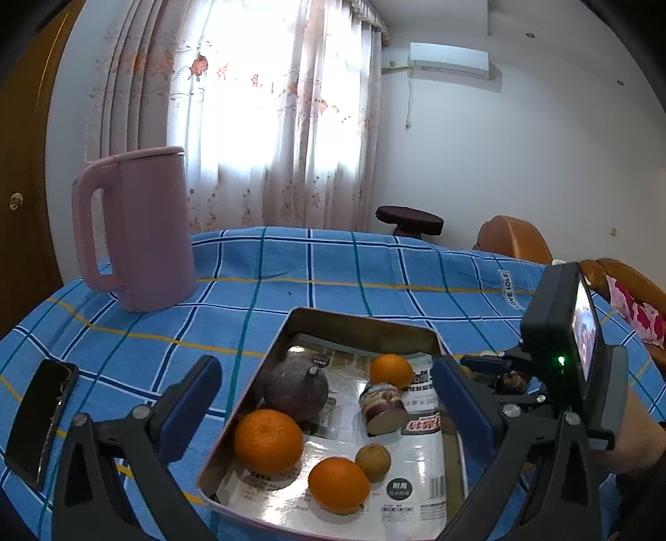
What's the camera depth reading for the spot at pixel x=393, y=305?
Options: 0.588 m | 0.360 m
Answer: 0.360 m
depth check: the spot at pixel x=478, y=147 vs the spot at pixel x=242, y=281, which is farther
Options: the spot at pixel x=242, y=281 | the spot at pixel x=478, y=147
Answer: the spot at pixel x=478, y=147
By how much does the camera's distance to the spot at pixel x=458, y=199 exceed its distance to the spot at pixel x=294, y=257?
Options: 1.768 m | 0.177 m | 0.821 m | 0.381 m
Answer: 1.768 m
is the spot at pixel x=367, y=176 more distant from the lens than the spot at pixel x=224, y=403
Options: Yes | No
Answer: Yes
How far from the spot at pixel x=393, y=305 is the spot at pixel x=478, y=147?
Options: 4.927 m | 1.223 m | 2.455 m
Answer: 2.455 m
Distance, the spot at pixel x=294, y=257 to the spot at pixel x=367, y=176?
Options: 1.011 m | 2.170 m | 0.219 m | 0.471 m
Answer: 2.170 m
